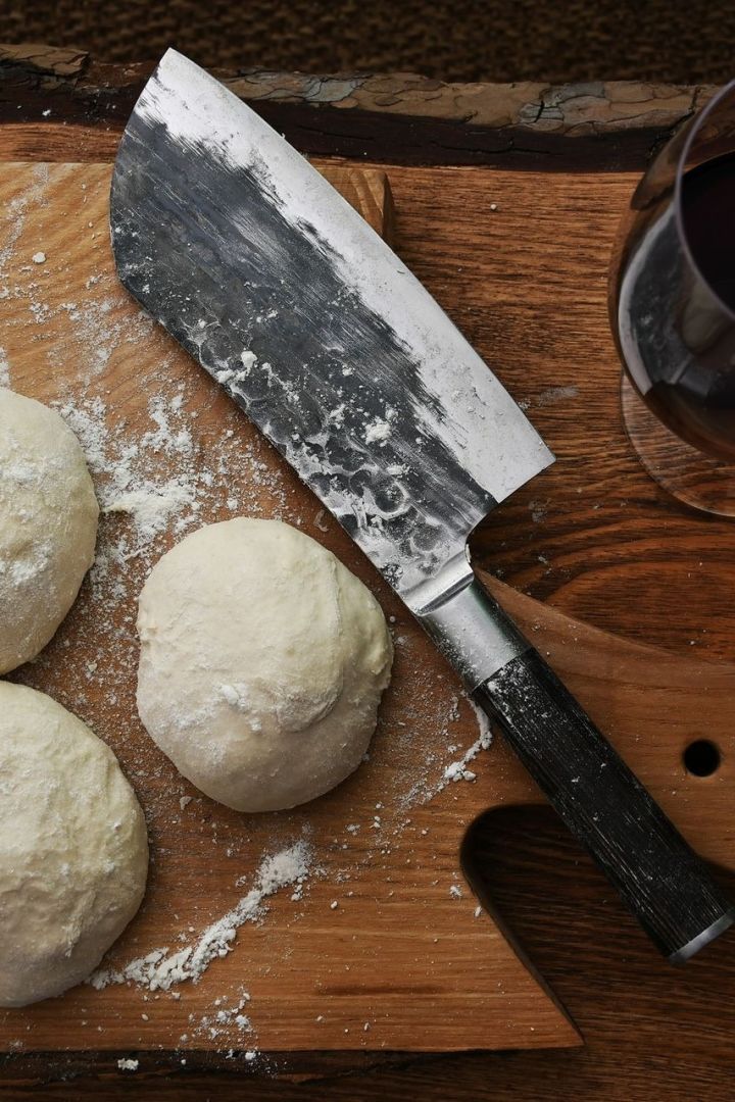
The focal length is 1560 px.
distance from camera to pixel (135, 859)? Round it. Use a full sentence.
The camera is separated from pixel (135, 859) by 51cm.
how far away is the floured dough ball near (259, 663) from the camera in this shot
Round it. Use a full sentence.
The floured dough ball near (259, 663) is at a depth of 50cm.
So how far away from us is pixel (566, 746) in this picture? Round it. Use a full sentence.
The distance between the lens and pixel (566, 746) is 50cm.
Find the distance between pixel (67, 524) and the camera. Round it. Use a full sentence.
The distance from the camera to pixel (67, 524) is 52cm.
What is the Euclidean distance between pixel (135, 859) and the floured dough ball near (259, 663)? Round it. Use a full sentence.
Measured in 3D, the distance from pixel (135, 859) to the floured dough ball near (259, 663) is 8cm.
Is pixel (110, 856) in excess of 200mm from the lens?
Yes
